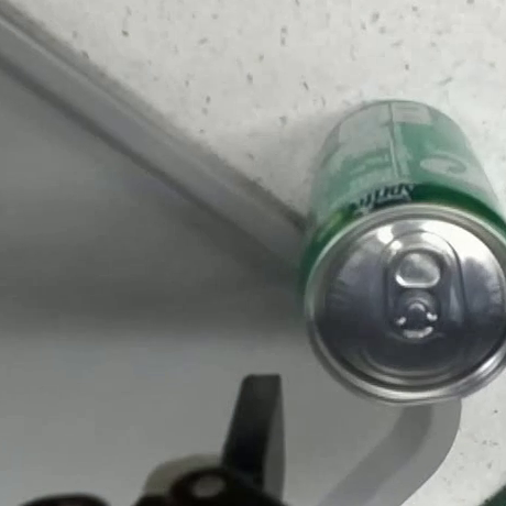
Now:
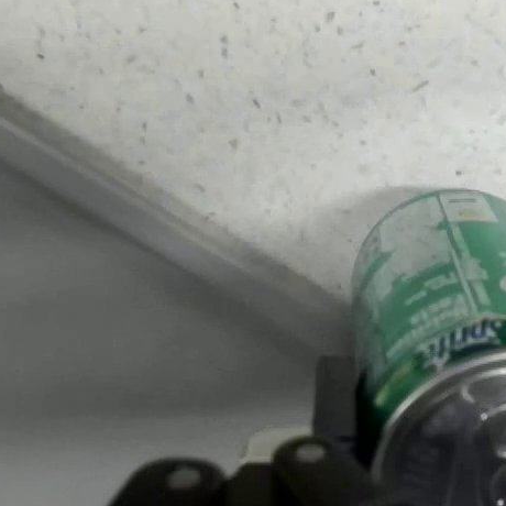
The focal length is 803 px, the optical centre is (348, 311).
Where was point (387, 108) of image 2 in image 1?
[416, 98]
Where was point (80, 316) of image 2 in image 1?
[135, 260]
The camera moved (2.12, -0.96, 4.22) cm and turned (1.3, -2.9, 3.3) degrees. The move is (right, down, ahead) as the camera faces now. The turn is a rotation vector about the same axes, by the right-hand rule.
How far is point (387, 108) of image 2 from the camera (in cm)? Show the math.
In image 1: (416, 98)
Lens distortion: small
Without the rotation = (416, 98) rotated by (-1.3, 2.9, -3.3) degrees = (445, 112)
Shift in x = 445 − 387 = 58 px
Pixels from centre = 445 − 348 = 97 px
Depth = (focal length × move right − pixels from centre × move ahead) ÷ shift = (803 × 2.12 − 97 × 4.22) ÷ 58 = (1702.36 − 409.34) ÷ 58 = 1293.02 ÷ 58 = 22.3 cm
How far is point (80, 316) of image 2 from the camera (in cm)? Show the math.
In image 1: (135, 260)
Lens distortion: small
Without the rotation = (135, 260) rotated by (-1.3, 2.9, -3.3) degrees = (176, 290)
Shift in x = 176 − 80 = 96 px
Pixels from centre = 176 − 348 = -172 px
Depth = (focal length × move right − pixels from centre × move ahead) ÷ shift = (803 × 2.12 − (-172) × 4.22) ÷ 96 = (1702.36 − (-725.84)) ÷ 96 = 2428.2 ÷ 96 = 25.3 cm
